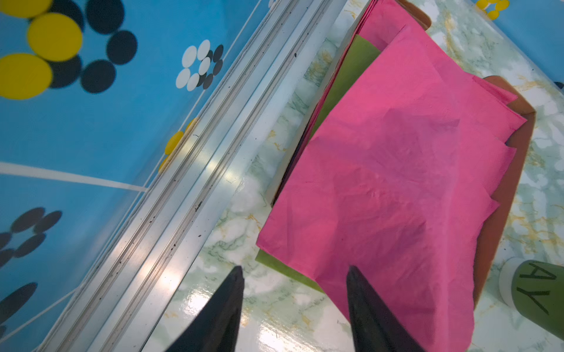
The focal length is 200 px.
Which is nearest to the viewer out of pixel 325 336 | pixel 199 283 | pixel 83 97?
pixel 83 97

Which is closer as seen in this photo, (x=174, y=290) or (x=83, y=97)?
(x=83, y=97)

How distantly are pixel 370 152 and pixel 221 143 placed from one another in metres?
0.153

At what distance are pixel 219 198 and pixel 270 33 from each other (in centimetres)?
20.8

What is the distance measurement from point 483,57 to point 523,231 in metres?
0.237

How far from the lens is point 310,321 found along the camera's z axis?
0.677 feet

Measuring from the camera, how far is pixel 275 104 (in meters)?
0.217

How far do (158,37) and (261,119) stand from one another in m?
0.111

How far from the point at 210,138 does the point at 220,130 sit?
15 millimetres

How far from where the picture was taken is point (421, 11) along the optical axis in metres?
0.186

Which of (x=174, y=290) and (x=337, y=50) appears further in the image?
(x=337, y=50)

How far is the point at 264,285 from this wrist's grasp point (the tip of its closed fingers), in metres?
0.124

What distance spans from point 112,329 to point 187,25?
10.20 inches

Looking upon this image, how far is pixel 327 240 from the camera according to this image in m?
0.142

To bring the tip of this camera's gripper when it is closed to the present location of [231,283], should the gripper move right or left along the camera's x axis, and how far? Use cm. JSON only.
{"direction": "left", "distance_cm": 2.4}

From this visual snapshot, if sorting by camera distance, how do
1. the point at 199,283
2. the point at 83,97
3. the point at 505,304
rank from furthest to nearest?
the point at 505,304 → the point at 199,283 → the point at 83,97

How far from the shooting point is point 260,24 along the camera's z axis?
25.5 centimetres

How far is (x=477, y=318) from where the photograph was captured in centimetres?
25.0

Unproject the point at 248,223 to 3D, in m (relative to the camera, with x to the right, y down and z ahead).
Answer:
(-0.042, 0.054, 0.198)

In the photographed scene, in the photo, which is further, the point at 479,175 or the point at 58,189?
the point at 479,175

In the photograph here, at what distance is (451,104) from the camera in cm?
18.3

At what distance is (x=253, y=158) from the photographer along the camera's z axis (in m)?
0.206

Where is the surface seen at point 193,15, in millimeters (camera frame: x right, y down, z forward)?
(-68, -98, 137)

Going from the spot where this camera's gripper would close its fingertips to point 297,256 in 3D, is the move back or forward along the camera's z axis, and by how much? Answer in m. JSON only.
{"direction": "forward", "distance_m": 0.040}

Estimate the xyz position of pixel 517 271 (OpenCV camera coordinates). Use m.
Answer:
(0.284, 0.126, 0.247)

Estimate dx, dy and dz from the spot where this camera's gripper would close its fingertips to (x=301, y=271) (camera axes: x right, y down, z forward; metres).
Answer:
(0.007, 0.017, 0.040)

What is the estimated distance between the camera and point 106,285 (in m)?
0.208
